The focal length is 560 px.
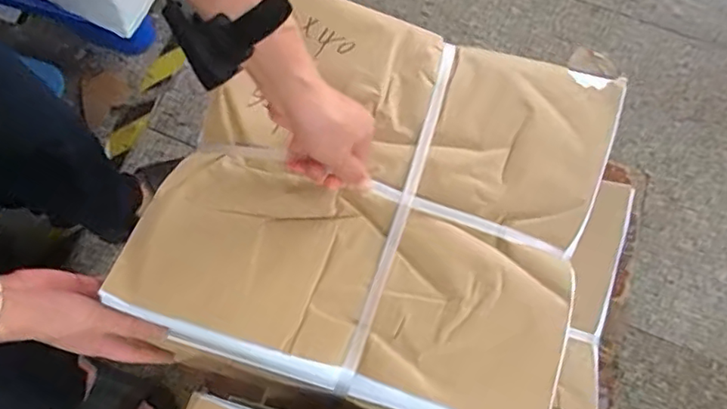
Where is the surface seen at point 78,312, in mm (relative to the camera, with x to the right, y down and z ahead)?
(-242, 92, 478)

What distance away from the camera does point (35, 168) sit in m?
0.81

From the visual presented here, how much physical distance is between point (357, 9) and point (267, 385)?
0.42 metres

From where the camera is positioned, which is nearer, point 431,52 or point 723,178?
point 431,52

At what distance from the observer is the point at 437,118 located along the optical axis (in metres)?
0.57

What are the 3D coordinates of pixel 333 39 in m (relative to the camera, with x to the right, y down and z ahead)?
(-0.031, -0.173, 0.605)

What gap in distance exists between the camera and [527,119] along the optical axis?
0.57m

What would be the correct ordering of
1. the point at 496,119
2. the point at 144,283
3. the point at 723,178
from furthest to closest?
the point at 723,178
the point at 496,119
the point at 144,283

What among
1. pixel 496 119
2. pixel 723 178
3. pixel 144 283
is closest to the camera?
pixel 144 283

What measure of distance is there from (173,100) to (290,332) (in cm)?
79.2

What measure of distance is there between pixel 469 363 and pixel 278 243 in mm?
203

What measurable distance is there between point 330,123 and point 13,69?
0.56 m

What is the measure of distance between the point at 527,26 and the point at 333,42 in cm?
73.7

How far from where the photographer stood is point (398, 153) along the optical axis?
1.822 ft

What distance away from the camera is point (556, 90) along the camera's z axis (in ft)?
1.93

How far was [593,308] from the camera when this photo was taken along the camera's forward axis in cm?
69.3

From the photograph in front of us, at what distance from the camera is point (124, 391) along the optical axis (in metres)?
0.94

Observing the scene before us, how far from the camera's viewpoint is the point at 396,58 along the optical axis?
60.3cm

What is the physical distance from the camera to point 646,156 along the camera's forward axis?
1093 mm

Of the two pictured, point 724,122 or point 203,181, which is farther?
point 724,122

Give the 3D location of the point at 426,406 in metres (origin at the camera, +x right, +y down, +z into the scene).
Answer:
(0.055, 0.175, 0.482)

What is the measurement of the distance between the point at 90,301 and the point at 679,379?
0.94 meters

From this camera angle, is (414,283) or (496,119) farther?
(496,119)
